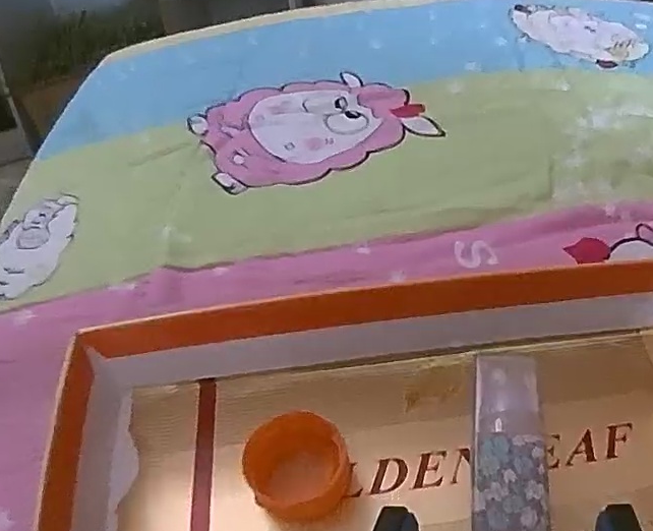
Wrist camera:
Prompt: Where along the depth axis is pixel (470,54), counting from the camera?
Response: 36.2 centimetres

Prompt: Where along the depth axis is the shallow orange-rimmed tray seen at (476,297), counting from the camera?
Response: 18.5 centimetres

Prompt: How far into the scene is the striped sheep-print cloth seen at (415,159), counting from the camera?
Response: 28.6 centimetres

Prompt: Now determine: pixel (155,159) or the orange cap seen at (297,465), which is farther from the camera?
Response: pixel (155,159)

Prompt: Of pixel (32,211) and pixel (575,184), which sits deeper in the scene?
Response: pixel (32,211)

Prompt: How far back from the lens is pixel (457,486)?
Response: 16.4 centimetres

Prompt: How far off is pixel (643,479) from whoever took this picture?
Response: 15.4 centimetres

